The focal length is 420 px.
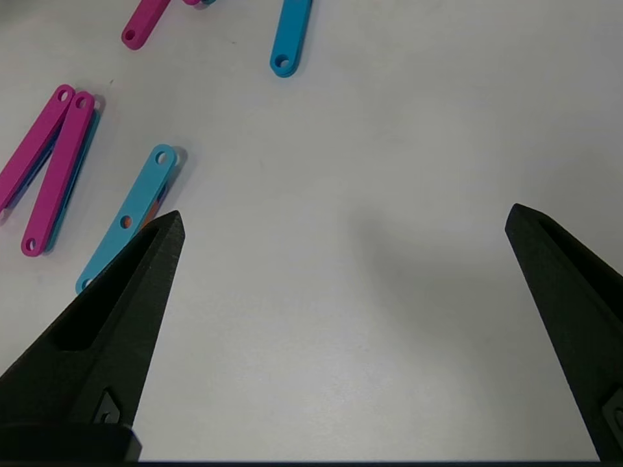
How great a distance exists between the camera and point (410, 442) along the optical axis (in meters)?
0.221

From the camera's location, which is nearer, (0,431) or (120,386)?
(0,431)

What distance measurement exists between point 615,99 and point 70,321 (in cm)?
27.4

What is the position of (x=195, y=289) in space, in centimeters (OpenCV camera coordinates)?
(-7.6, 3.6, 27.4)

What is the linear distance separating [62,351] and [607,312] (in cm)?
10.2

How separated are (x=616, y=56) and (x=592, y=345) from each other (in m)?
0.223

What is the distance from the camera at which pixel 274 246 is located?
0.869 feet

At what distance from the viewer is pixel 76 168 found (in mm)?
320

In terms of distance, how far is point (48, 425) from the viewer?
63mm

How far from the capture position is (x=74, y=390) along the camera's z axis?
0.069 metres

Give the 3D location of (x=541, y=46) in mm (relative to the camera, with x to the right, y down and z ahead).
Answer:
(134, -109, 245)

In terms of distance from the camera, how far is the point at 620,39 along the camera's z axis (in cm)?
23.4

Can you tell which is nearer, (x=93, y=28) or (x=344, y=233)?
(x=344, y=233)

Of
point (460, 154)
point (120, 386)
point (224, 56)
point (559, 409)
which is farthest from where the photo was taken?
point (224, 56)

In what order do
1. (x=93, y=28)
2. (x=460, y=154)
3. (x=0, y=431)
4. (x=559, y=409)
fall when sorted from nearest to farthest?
(x=0, y=431) < (x=559, y=409) < (x=460, y=154) < (x=93, y=28)

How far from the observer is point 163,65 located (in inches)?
12.51

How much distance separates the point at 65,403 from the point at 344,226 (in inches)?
7.86

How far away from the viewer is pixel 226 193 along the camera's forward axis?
28.2 centimetres

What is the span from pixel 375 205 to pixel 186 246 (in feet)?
0.418

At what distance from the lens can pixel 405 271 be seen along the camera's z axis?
0.787ft

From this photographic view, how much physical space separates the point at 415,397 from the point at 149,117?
26.2 centimetres

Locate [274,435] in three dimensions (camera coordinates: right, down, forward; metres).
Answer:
(-0.021, 0.117, 0.241)
